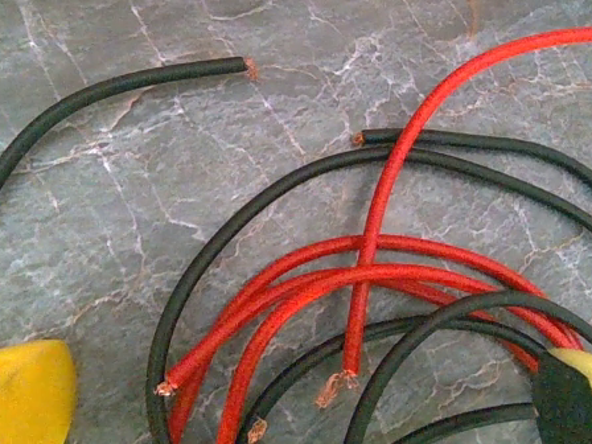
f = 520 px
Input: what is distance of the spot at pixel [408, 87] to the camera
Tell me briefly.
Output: From the lens, the spot at pixel [408, 87] is about 0.122 meters away.
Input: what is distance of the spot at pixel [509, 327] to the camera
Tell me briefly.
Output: From the lens, the spot at pixel [509, 327] is about 0.117 meters away.
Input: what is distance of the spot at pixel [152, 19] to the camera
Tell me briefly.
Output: From the lens, the spot at pixel [152, 19] is about 0.108 meters away.
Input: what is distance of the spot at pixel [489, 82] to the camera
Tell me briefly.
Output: From the lens, the spot at pixel [489, 82] is about 0.127 meters away.
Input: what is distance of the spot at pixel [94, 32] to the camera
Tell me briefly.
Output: From the lens, the spot at pixel [94, 32] is about 0.105 meters away.
